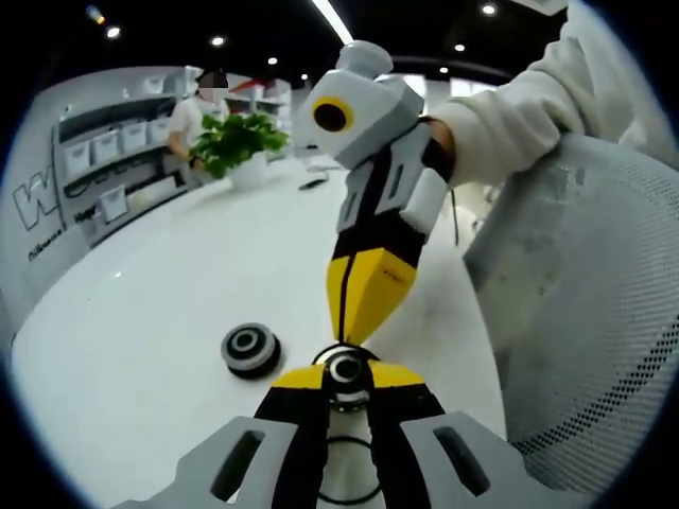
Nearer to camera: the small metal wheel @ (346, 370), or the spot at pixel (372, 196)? It looks like the small metal wheel @ (346, 370) is nearer.
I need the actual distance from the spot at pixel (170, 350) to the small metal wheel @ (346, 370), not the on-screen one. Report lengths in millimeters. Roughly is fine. It comes to 164 mm.
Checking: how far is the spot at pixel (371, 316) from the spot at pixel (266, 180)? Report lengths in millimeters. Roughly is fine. Looks like 880 mm.
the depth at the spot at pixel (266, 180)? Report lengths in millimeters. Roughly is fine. The spot at pixel (266, 180) sits about 843 mm away.
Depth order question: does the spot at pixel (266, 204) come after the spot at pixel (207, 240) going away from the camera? yes
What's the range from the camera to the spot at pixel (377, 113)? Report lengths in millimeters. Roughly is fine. Depth: 116 mm.
